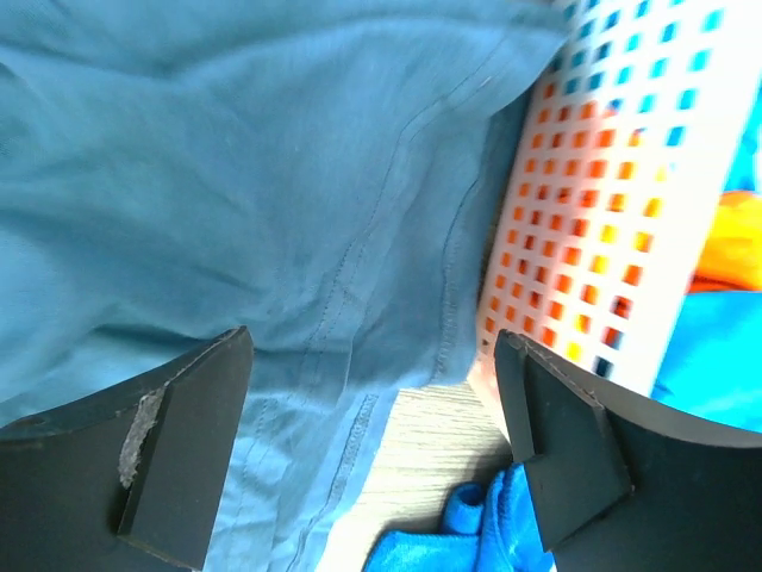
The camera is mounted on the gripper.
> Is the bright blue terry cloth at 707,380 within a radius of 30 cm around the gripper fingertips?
yes
